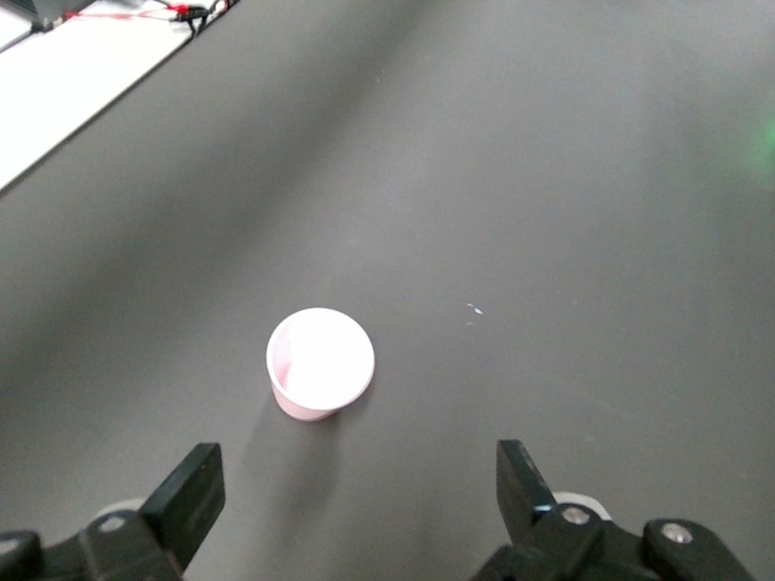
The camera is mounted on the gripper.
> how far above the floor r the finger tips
The tips are 230mm up.
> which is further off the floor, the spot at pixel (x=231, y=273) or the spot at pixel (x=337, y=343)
The spot at pixel (x=337, y=343) is higher.
